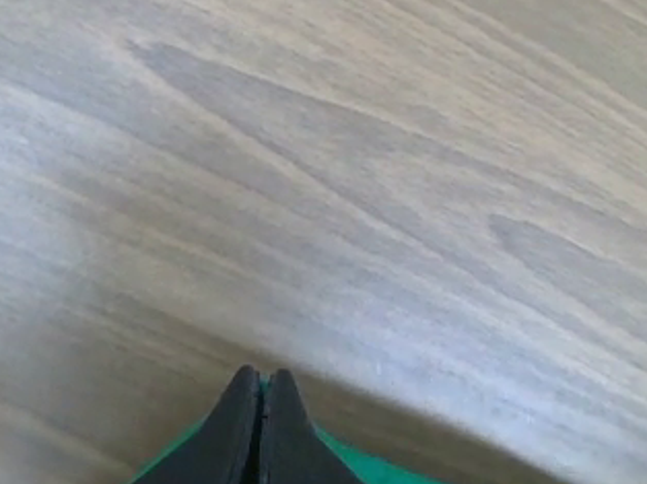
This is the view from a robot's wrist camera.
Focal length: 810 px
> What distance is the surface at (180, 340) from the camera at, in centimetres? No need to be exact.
About 24 cm from the camera.
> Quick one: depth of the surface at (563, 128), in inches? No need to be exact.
Estimated at 10 in.
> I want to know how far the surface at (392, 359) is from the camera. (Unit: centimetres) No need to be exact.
25 cm from the camera.
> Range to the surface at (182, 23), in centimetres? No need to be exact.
It's 23 cm away.
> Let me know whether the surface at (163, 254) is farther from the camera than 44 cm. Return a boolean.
False
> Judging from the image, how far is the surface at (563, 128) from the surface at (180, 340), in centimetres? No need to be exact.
Roughly 14 cm in a straight line.
